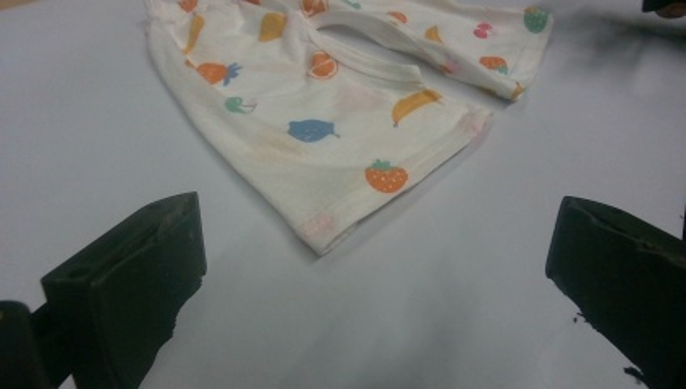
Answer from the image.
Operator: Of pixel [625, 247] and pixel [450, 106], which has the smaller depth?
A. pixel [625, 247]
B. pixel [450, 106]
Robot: A.
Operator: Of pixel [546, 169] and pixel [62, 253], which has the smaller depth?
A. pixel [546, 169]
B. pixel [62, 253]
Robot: B.
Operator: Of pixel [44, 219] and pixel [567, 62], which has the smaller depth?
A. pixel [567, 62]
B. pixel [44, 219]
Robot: B.
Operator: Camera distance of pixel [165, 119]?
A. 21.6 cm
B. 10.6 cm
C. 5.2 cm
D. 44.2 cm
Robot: A.
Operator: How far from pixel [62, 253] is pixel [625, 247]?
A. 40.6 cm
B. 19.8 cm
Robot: B.
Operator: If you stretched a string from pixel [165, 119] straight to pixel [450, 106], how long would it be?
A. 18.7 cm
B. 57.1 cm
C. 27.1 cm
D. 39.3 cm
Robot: A.
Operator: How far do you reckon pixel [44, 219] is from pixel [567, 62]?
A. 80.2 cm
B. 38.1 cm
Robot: B.
